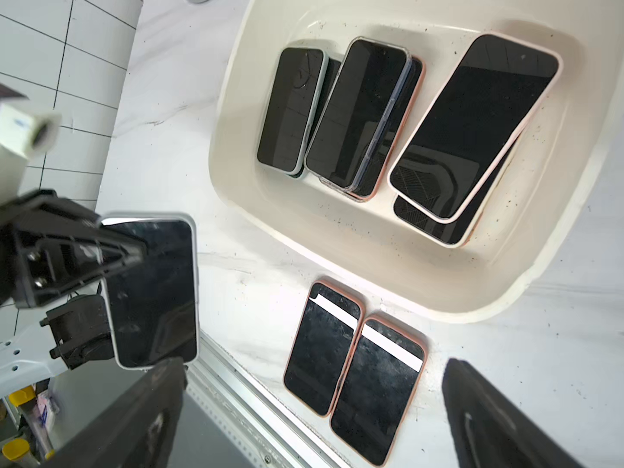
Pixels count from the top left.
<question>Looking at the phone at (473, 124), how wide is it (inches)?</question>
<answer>Approximately 2.9in.</answer>
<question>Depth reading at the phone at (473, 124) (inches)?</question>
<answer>The phone at (473, 124) sits about 10.0in away.</answer>
